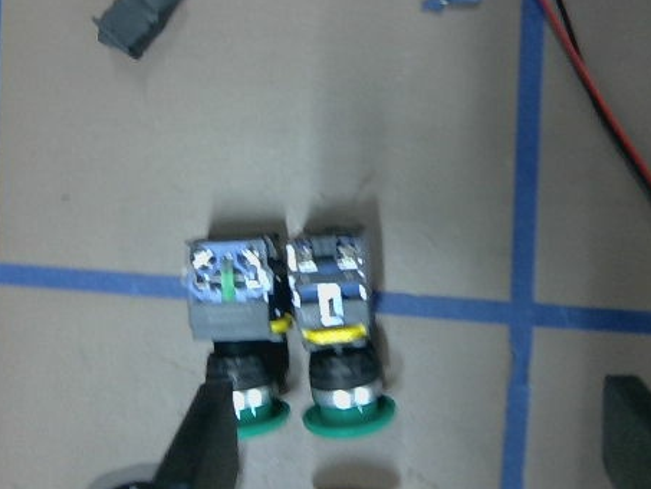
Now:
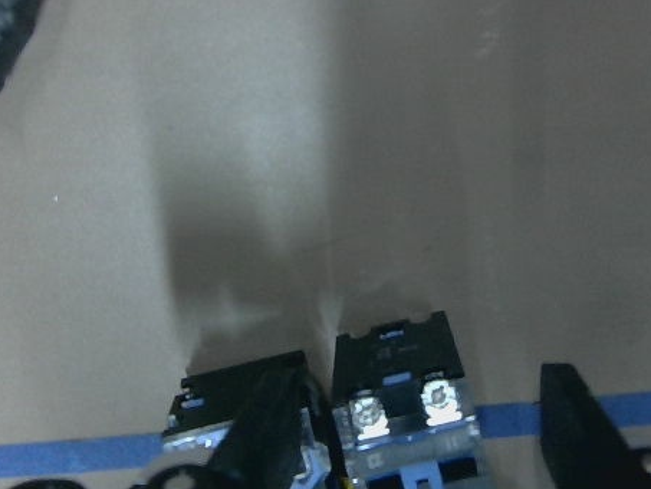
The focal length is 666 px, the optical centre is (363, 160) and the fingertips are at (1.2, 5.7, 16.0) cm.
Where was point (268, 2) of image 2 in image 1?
[291, 32]
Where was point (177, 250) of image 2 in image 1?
[218, 164]
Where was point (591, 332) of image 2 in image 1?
[454, 255]
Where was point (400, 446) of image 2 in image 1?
[321, 275]
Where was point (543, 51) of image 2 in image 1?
[438, 81]
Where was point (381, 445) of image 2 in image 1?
[311, 272]
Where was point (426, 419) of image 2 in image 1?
[338, 261]
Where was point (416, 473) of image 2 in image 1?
[327, 294]
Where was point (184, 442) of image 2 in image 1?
[197, 248]
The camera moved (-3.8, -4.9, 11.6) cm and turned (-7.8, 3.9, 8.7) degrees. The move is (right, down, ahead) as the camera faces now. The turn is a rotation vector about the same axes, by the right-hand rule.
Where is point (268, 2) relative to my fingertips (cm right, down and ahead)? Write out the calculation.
Match in image 1: (291, 32)
Lens distortion: small
Without the rotation = (291, 32) rotated by (7.8, -3.9, -8.7) degrees = (215, -50)
Shift in x = 215 - 268 = -53 px
Pixels from centre = 215 - 363 = -148 px
Depth = (focal length × move right - pixels from centre × move ahead) / shift = (666 × (-3.8) - (-148) × 11.6) / (-53) = (-2530.8 - (-1716.8)) / (-53) = -814 / (-53) = 15.4 cm
Right of the camera = (x - centre x) × depth / focal length = (268 - 363) × 15.4 / 666 = -2.2 cm
Down from the camera = (y - centre y) × depth / focal length = (2 - 160) × 15.4 / 666 = -3.7 cm
From the fingertips = (right, down, depth) - fingertips = (-2.2, -3.7, 15.4) - (1.2, 5.7, 16.0) = (-3.4, -9.4, -0.6) cm
Would closing now pinch that exact spot? no
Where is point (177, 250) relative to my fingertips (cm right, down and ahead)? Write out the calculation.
Match in image 1: (218, 164)
Lens distortion: small
Without the rotation = (218, 164) rotated by (7.8, -3.9, -8.7) degrees = (164, 98)
Shift in y = 98 - 250 = -152 px
Pixels from centre = 98 - 160 = -62 px
Depth = (focal length × move down - pixels from centre × move ahead) / shift = (666 × (-4.9) - (-62) × 11.6) / (-152) = (-3263.4 - (-719.2)) / (-152) = -2544.2 / (-152) = 16.7 cm
Right of the camera = (x - centre x) × depth / focal length = (177 - 363) × 16.7 / 666 = -4.7 cm
Down from the camera = (y - centre y) × depth / focal length = (250 - 160) × 16.7 / 666 = 2.3 cm
From the fingertips = (right, down, depth) - fingertips = (-4.7, 2.3, 16.7) - (1.2, 5.7, 16.0) = (-5.9, -3.4, 0.7) cm
Would closing now pinch that exact spot? no
